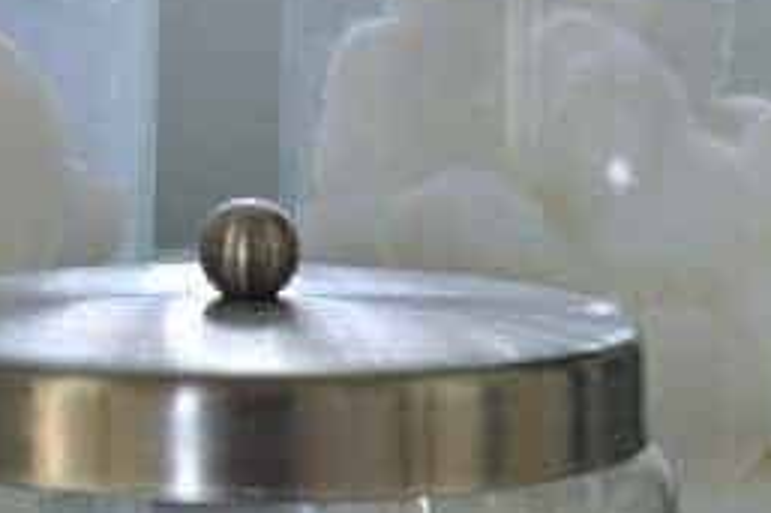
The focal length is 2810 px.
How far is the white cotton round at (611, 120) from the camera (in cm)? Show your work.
Edges: (572, 11), (572, 228)
Actual size ≈ 4.5 cm
Apparent size = 228 - 11 = 217 px
Distance from the camera = focal length × actual size / apparent size = 2810 × 4.5 / 217 = 58.3 cm
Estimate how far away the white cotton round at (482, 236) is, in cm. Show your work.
Edges: (391, 223), (569, 246)
Actual size ≈ 3.8 cm
Apparent size = √((569 - 391)² + (246 - 223)²) = 179 px
Distance from the camera = focal length × actual size / apparent size = 2810 × 3.8 / 179 = 59.7 cm
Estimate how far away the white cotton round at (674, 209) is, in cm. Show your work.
Edges: (632, 156), (632, 311)
Actual size ≈ 3.2 cm
Apparent size = 311 - 156 = 155 px
Distance from the camera = focal length × actual size / apparent size = 2810 × 3.2 / 155 = 58.0 cm
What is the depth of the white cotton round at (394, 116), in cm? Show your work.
Edges: (319, 104), (503, 104)
Actual size ≈ 4.0 cm
Apparent size = 503 - 319 = 184 px
Distance from the camera = focal length × actual size / apparent size = 2810 × 4.0 / 184 = 61.1 cm
